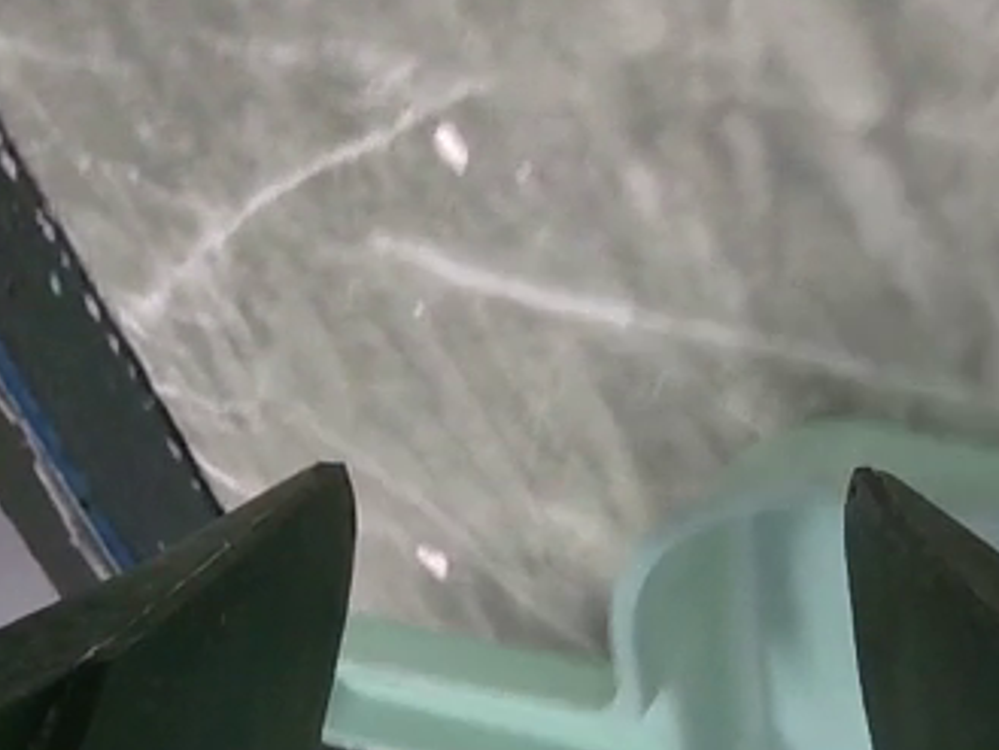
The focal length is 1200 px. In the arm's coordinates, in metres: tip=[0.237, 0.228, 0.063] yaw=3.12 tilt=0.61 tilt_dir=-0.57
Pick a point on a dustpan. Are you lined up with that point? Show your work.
Dustpan: pixel (718, 736)
Spot straight below the gripper: (773, 318)
Error right in the picture ~ -0.001 m
Error up in the picture ~ -0.088 m
Picture right, in the arm's axes = (cos(yaw), sin(yaw)) = (cos(3.12), sin(3.12)) = (-1.000, 0.022)
Picture up, in the arm's axes = (-sin(yaw), cos(yaw)) = (-0.022, -1.000)
Move = error right * picture right + error up * picture up = -0.001 * (-1.000, 0.022) + (-0.088) * (-0.022, -1.000) = (0.003, 0.088) m
Goal = tip + move = (0.237, 0.228) + (0.003, 0.088) = (0.240, 0.316) m
Distance to move = sqrt(0.003**2 + 0.088**2) = 0.088 m
Lined up (within 0.02 m)? 0.088 >= 0.02, so no
